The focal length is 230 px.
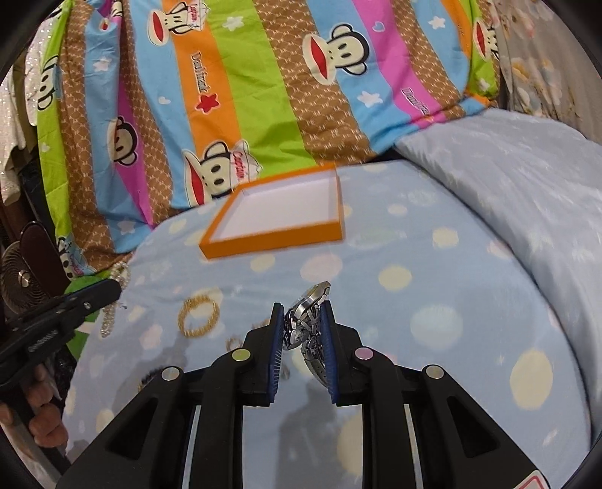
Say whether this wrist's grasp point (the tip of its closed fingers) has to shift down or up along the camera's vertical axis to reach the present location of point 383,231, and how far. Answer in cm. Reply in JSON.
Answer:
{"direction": "up", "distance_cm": 6.3}

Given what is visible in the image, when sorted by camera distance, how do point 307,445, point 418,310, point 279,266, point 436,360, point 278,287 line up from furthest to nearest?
1. point 279,266
2. point 278,287
3. point 418,310
4. point 436,360
5. point 307,445

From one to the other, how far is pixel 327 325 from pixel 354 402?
3.7cm

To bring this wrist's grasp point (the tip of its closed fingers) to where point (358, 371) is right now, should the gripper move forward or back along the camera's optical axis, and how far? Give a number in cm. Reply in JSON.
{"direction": "back", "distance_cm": 5.9}

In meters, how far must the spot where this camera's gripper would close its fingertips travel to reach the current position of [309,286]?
0.120

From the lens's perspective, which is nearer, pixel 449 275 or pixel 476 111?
pixel 449 275

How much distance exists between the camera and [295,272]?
0.886 feet

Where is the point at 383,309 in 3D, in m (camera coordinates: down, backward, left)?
(0.052, -0.201, -0.075)

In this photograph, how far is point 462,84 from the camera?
447 millimetres

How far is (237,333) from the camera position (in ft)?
0.736

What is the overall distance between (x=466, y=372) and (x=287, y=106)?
2.038 ft

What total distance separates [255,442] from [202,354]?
0.365 ft

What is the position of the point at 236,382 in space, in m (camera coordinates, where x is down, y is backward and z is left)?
(0.041, -0.063, 0.021)

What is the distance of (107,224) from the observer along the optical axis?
0.528m

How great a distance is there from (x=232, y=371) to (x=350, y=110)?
60.9cm

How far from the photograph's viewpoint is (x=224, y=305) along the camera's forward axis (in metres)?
0.259

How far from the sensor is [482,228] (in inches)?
9.14

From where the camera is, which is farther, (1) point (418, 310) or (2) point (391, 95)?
(2) point (391, 95)

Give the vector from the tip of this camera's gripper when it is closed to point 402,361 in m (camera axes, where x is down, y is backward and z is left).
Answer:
(0.050, -0.030, -0.078)

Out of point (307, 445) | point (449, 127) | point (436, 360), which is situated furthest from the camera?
point (449, 127)

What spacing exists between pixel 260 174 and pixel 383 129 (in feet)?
1.051

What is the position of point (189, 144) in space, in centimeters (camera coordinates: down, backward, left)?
(-28.8, -51.7, 30.0)

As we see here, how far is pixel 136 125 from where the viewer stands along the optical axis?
539mm

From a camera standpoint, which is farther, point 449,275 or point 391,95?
point 391,95

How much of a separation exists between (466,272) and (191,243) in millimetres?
427

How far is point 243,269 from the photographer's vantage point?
0.300 metres

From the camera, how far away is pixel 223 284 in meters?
0.286
